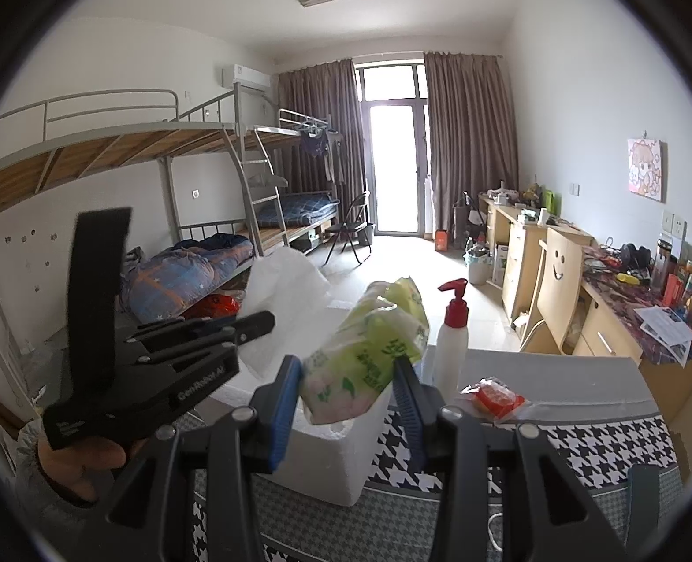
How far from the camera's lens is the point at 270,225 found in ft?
9.721

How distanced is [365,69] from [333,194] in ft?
6.660

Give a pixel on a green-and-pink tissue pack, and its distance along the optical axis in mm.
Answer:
(368, 346), 113 mm

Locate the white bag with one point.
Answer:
[284, 297]

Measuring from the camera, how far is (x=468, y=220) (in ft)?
9.359

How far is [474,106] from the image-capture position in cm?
272.2

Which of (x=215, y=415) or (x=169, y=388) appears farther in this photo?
(x=215, y=415)

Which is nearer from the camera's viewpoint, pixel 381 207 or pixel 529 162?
pixel 529 162

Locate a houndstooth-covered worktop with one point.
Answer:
(566, 447)

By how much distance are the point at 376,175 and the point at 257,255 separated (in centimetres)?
235.9

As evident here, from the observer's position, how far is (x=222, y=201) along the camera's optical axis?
2.879 meters

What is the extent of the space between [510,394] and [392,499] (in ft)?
0.709

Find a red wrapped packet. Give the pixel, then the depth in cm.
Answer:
(496, 399), 31.2 cm

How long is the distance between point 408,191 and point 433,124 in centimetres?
105.2

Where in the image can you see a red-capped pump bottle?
(452, 342)

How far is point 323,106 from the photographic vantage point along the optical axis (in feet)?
10.846

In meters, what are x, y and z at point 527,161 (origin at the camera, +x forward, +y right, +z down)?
(2.448, 2.145, -1.446)

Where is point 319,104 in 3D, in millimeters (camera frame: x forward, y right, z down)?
(3299, -377, -2573)

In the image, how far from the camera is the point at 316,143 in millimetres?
2679

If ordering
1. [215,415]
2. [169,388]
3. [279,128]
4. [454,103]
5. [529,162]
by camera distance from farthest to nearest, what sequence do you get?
[454,103] → [529,162] → [279,128] → [215,415] → [169,388]

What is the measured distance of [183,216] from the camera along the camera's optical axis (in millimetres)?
2334

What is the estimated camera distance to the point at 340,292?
7.947 feet
